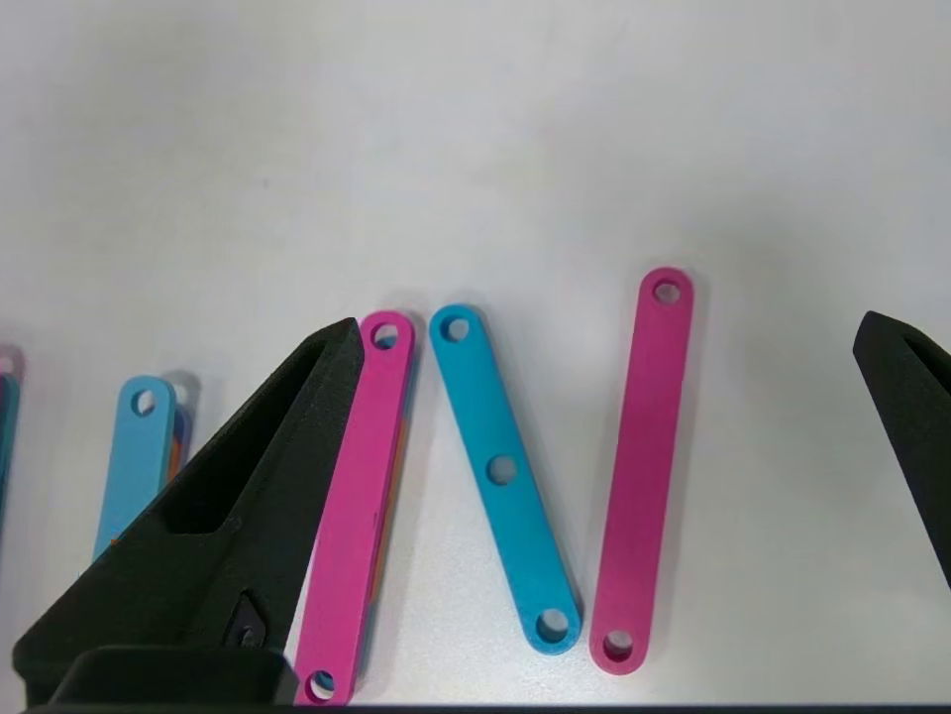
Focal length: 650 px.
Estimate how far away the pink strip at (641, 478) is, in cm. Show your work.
Real span ≈ 12.7 cm
Edges: (614, 673), (672, 268)
Apparent span = √((672 − 614)² + (673 − 268)²) = 409 px
Depth = focal length × real span ÷ apparent span = 650 × 12.7 ÷ 409 = 20.2 cm
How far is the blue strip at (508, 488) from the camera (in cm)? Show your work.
Real span ≈ 11.6 cm
Edges: (450, 306), (560, 651)
Apparent span = √((560 − 450)² + (651 − 306)²) = 362 px
Depth = focal length × real span ÷ apparent span = 650 × 11.6 ÷ 362 = 20.8 cm
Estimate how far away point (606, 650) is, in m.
0.195
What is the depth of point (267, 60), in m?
0.257
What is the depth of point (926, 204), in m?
0.213
